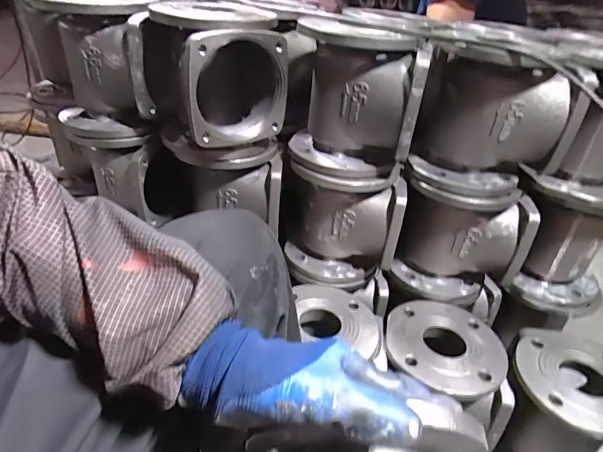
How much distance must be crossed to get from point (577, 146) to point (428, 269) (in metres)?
0.284

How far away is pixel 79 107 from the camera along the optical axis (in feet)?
2.264

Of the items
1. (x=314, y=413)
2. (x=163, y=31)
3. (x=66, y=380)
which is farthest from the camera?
(x=163, y=31)

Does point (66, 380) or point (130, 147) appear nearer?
point (66, 380)

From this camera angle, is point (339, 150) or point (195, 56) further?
point (339, 150)

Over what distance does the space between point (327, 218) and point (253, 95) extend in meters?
0.226

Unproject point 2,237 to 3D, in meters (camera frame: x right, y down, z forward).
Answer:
(-0.184, 0.007, 0.258)

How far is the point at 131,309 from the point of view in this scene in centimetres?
26.7

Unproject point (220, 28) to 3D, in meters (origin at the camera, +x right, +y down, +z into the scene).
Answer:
(-0.097, -0.236, 0.501)

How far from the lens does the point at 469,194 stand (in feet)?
1.976

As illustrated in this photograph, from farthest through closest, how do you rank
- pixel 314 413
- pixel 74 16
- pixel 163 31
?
pixel 163 31 > pixel 74 16 > pixel 314 413

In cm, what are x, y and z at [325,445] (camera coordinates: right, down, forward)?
(1.7, 15.6, 29.8)

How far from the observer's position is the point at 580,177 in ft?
2.049

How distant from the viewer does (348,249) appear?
2.367 ft

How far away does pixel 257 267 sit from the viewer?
35.4cm

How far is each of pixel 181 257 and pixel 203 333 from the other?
2.17 inches

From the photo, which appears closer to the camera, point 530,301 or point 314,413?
point 314,413

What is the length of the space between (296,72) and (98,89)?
32.6 cm

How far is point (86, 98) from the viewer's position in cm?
67.7

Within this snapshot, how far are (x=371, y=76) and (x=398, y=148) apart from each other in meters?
0.103

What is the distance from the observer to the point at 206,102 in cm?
70.3

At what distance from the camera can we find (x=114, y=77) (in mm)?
620

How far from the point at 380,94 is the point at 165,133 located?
33.0 cm
